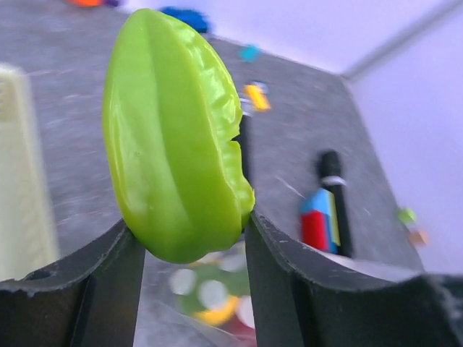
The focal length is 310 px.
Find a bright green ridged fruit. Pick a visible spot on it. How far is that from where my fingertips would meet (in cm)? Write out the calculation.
Where the fingertips would meet: at (196, 213), depth ≈ 14.9 cm
Bright green ridged fruit: at (173, 113), depth ≈ 10.0 cm
Forward = object depth - fingertip depth = 10.0 - 14.9 = -4.9 cm
Right of the fingertips ≈ -0.7 cm
Down from the fingertips ≈ -3.8 cm
Total distance = sqrt(forward^2 + right^2 + down^2) = sqrt((-4.9)^2 + (-0.7)^2 + (-3.8)^2) = 6.2 cm
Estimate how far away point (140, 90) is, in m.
0.099
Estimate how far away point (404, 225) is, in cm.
73.0
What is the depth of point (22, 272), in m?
0.296
